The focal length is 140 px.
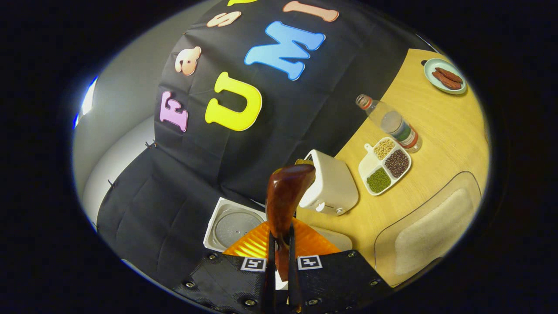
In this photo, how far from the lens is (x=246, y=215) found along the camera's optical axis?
1.419 feet

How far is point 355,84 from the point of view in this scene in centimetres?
45.9

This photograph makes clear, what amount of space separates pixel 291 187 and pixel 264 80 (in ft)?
2.047

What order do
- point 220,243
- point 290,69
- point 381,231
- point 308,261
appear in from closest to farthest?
point 308,261 < point 381,231 < point 220,243 < point 290,69

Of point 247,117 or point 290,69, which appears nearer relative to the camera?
point 290,69

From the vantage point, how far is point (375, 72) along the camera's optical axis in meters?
0.383

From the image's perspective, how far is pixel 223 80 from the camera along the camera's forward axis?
55.1 centimetres

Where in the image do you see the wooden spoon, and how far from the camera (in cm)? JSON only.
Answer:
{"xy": [285, 196], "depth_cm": 8.3}

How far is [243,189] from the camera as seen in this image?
0.915 meters

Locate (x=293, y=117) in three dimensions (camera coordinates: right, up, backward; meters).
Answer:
(0.065, 0.221, -0.624)

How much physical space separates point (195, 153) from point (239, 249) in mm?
886

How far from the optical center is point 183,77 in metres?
0.545

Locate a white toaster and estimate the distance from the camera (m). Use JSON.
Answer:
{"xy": [331, 183], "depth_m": 0.364}

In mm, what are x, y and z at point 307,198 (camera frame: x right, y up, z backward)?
(82, -126, -382)

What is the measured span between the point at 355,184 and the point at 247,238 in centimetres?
42.1

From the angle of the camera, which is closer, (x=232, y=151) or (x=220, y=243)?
(x=220, y=243)

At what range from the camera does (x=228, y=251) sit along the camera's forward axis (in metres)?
0.075

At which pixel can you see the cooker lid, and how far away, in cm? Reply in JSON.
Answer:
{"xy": [233, 226], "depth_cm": 40.1}

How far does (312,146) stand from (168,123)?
0.925 metres

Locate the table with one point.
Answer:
(440, 126)

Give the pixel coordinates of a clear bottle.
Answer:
(392, 124)

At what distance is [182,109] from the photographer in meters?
0.657
